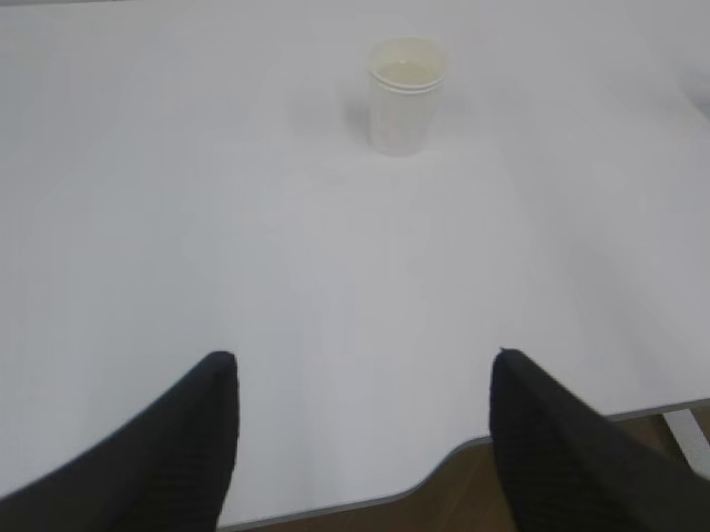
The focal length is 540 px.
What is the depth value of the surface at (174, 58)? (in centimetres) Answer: About 57.0 cm.
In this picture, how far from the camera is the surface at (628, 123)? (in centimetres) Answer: About 55.1 cm.
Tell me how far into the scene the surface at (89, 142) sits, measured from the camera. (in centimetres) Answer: About 48.4 cm.
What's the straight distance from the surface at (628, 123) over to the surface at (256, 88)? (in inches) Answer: About 14.7 in.
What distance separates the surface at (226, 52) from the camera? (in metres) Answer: About 0.585 m.
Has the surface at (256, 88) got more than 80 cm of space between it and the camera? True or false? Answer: False.
